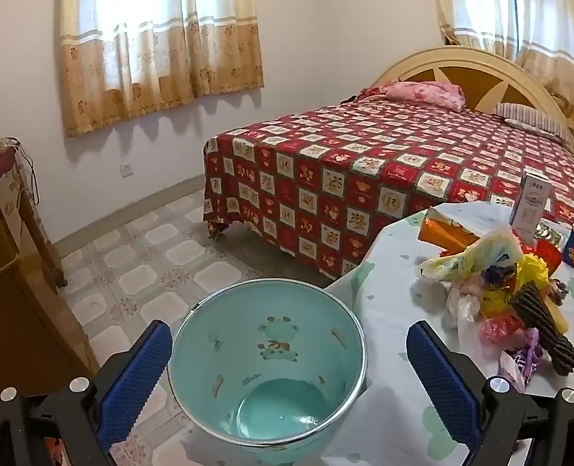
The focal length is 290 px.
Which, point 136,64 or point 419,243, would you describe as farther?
point 136,64

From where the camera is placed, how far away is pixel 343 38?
96.74 inches

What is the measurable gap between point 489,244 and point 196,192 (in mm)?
2106

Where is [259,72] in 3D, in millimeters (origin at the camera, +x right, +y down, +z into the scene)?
(-221, -1286, 2101)

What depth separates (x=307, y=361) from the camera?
17.51 inches

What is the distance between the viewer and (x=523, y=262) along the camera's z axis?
0.874 ft

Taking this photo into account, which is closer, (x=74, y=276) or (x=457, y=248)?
(x=457, y=248)

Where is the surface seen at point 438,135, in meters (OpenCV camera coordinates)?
(0.641, -0.416, 1.081)

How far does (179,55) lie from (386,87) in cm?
156.8

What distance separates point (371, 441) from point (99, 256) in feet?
5.752

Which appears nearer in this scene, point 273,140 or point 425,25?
point 273,140

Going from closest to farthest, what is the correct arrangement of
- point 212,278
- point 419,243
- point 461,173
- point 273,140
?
point 419,243
point 461,173
point 273,140
point 212,278

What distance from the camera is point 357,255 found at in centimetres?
91.5

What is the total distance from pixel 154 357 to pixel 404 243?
0.404m

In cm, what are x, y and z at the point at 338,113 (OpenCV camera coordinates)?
(27.4, -64.2, 147.2)

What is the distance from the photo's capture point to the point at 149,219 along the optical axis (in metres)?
1.828

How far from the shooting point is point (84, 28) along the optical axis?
1.060 meters

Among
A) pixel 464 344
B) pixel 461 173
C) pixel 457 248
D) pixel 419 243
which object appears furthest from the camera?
pixel 461 173

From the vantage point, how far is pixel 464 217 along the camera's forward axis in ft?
1.561

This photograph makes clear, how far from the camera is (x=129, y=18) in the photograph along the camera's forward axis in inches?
48.50

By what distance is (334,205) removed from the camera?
0.895 m

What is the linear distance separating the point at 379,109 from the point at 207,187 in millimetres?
1129

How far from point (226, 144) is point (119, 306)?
0.866m
